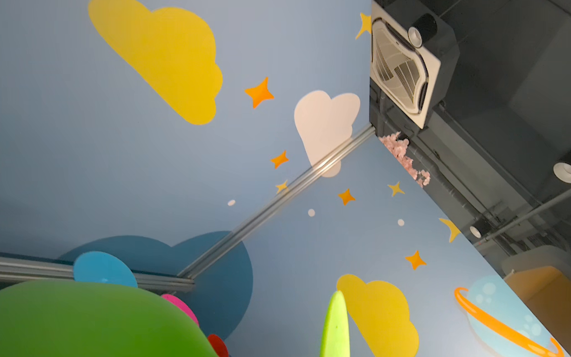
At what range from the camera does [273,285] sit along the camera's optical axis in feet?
3.06

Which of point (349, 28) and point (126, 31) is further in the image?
point (349, 28)

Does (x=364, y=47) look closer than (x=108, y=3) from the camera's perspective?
No

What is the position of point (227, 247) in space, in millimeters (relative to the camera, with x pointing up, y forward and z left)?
(-238, 1016, 203)

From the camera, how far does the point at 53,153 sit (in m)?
0.50

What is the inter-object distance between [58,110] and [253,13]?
0.32m

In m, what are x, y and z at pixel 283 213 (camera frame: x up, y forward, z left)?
(-0.127, 1.009, 0.001)

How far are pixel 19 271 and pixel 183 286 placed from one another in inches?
18.86

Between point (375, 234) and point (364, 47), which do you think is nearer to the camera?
point (364, 47)

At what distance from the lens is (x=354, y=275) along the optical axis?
2.838ft

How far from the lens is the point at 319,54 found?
65.3 centimetres

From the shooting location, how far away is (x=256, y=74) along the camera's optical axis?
0.60 m

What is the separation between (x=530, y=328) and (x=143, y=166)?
1.06 metres

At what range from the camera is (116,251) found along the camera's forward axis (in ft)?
2.47

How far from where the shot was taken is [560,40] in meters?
2.10

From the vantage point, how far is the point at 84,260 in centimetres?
33.4

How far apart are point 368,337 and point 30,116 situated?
0.87 m

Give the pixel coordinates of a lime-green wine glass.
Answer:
(52, 353)
